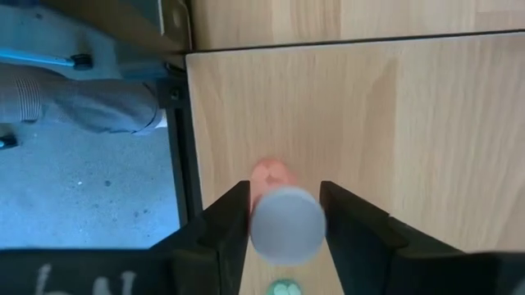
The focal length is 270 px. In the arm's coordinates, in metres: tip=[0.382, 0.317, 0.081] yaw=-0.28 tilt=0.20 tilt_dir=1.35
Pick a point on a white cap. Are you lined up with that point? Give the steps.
White cap: pixel (289, 220)
Spot straight below the gripper: (288, 191)
Offset right in the image ≈ -0.002 m
Offset up in the image ≈ -0.002 m
Image right, in the arm's axes = (cos(yaw), sin(yaw)) = (cos(-0.28), sin(-0.28)) = (0.961, -0.276)
Image up, in the arm's axes = (-sin(yaw), cos(yaw)) = (0.276, 0.961)
Move = offset right × image right + offset up × image up = -0.002 × (0.961, -0.276) + (-0.002) × (0.276, 0.961) = (-0.002, -0.001) m
Goal = tip + move = (0.382, 0.317) + (-0.002, -0.001) = (0.380, 0.316) m
Distance to move = √((-0.002)² + (-0.001)²) = 0.002 m
Lined up (within 0.02 m)? 0.002 < 0.02, so yes
